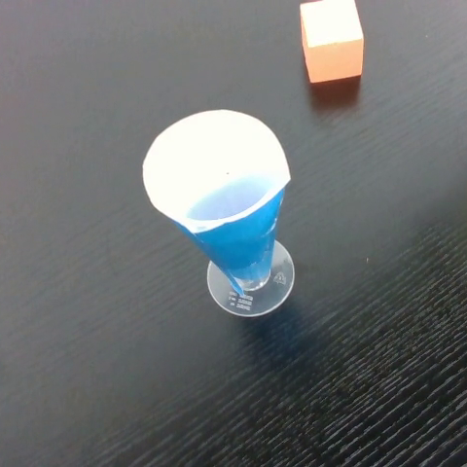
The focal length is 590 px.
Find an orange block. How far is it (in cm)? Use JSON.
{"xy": [332, 33], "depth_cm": 38.4}
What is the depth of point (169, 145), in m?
0.244
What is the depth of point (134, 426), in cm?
32.1
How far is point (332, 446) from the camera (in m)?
0.312
